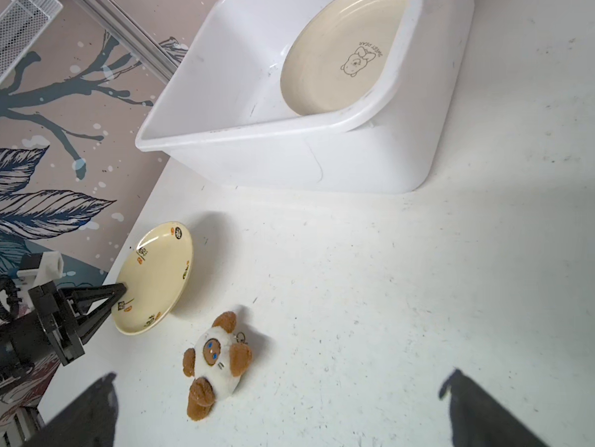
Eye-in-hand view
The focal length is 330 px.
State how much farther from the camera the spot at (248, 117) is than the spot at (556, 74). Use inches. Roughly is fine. Subtracting the depth of the spot at (556, 74) from that of the spot at (248, 117) gives 12 inches.
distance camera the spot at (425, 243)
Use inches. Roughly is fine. In this image, the depth of the spot at (425, 243) is roughly 12 inches.
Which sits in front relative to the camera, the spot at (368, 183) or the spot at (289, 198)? Between the spot at (368, 183) and the spot at (289, 198), the one closer to the camera is the spot at (368, 183).
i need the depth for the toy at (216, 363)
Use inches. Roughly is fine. Relative to the camera, the toy at (216, 363) sits at a depth of 14 inches.
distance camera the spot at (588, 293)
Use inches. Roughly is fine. In camera coordinates, the spot at (588, 293) has a depth of 9 inches.
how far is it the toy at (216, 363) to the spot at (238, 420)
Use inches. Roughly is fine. The Euclidean distance from the toy at (216, 363) to the spot at (238, 420) measures 2 inches.
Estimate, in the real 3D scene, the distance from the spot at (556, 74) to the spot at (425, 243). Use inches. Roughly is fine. The vector from the spot at (556, 74) to the spot at (425, 243) has a length of 8 inches.
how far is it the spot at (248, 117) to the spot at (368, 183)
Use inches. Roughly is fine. The Euclidean distance from the spot at (248, 117) to the spot at (368, 183) measures 14 inches.
